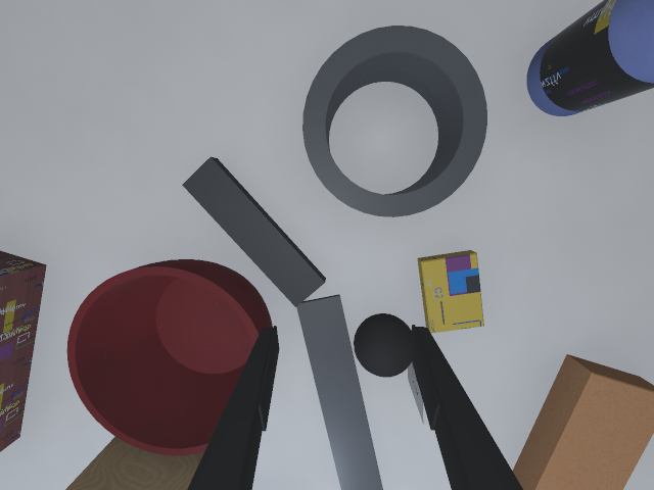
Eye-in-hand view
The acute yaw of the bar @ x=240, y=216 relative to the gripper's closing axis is 49°.
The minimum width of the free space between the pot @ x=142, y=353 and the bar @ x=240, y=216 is 1.2cm.
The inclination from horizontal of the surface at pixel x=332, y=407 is 0°.
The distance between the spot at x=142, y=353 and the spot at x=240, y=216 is 12.8cm.
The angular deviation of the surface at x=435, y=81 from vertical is 0°.
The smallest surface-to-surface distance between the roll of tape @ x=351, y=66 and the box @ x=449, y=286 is 3.8cm.
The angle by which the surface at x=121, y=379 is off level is 83°.
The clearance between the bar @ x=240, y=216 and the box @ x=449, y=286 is 6.9cm.
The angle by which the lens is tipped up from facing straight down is 10°.
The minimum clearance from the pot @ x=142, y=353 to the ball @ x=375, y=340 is 5.5cm.
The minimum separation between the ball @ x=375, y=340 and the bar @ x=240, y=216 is 3.9cm.
